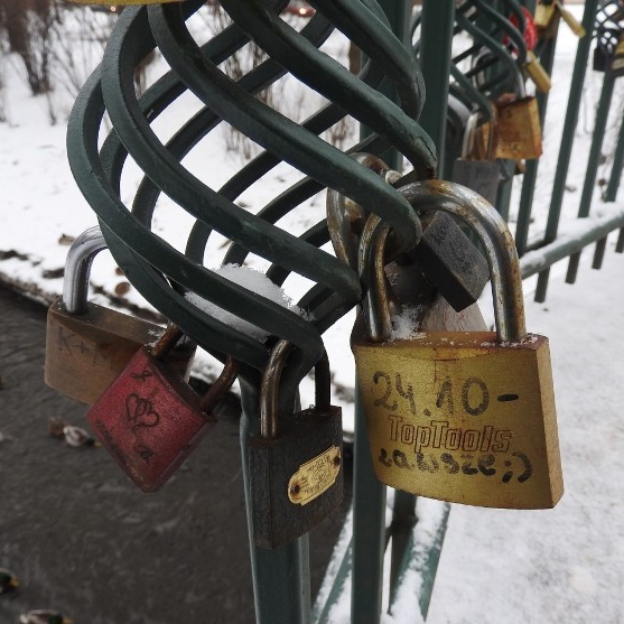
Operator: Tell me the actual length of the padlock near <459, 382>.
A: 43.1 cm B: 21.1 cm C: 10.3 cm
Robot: C: 10.3 cm
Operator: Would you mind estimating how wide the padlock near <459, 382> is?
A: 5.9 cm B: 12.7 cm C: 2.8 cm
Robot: A: 5.9 cm
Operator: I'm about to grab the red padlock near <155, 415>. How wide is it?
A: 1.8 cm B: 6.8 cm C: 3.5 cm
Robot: C: 3.5 cm
